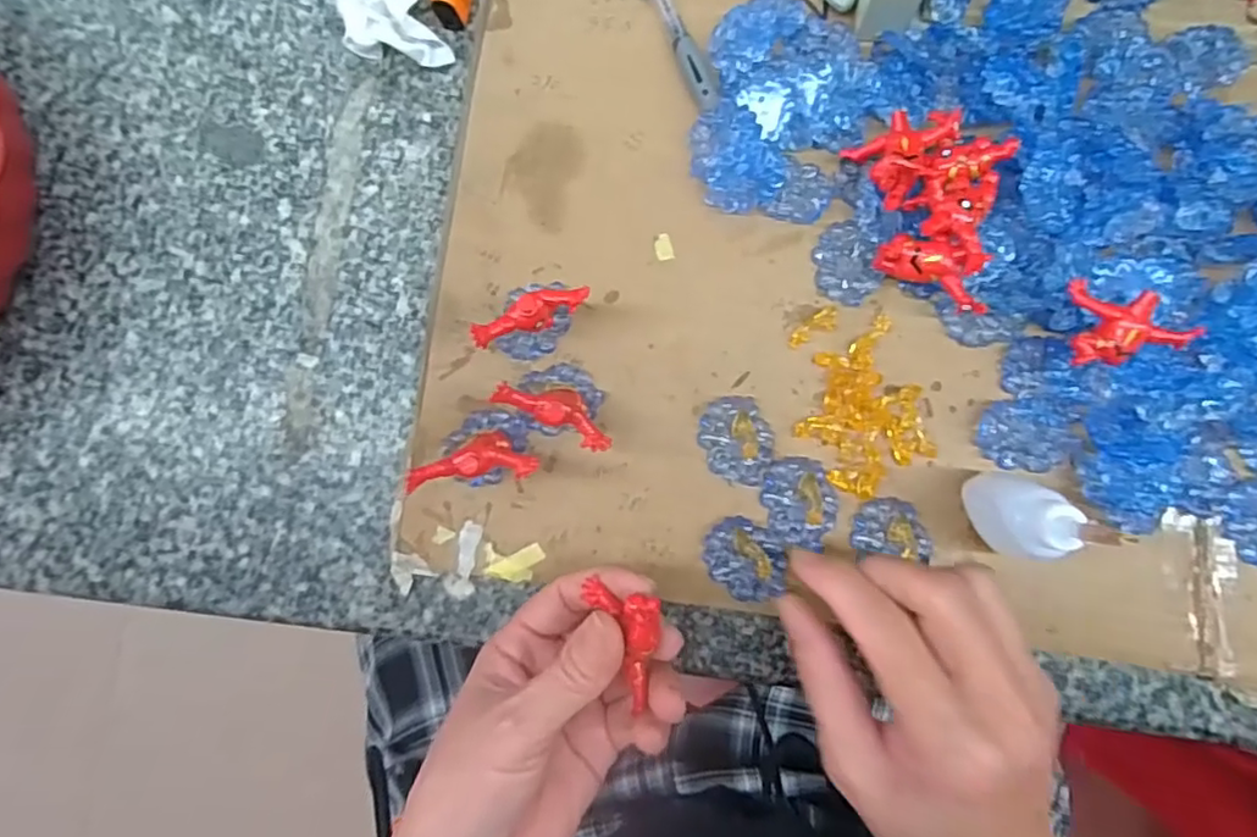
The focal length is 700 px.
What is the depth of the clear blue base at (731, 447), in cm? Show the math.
Endpoints: (736, 397), (737, 484)
True size: about 3.9 cm
Apparent size = sqrt((737 - 736)^2 + (484 - 397)^2) = 87 px
Depth = focal length * true size / apparent size = 700 * 3.9 / 87 = 31.4 cm
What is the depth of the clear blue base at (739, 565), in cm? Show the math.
Endpoints: (746, 518), (746, 603)
True size: about 3.7 cm
Apparent size = 603 - 518 = 85 px
Depth = focal length * true size / apparent size = 700 * 3.7 / 85 = 30.5 cm
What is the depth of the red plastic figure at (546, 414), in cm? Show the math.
Endpoints: (496, 387), (611, 443)
True size: about 5.4 cm
Apparent size = sqrt((611 - 496)^2 + (443 - 387)^2) = 128 px
Depth = focal length * true size / apparent size = 700 * 5.4 / 128 = 29.5 cm
